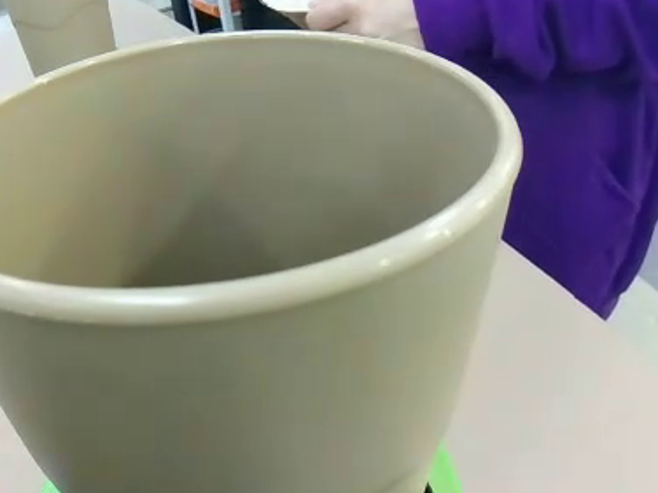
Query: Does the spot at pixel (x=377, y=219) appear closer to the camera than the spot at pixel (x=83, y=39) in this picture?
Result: Yes.
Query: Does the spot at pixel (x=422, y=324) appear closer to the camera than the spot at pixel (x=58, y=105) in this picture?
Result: Yes.
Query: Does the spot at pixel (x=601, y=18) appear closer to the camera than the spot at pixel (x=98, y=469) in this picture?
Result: No.
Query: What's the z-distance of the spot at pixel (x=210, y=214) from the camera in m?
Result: About 0.125 metres.
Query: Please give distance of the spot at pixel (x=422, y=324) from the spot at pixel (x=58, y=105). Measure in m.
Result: About 0.076 metres.
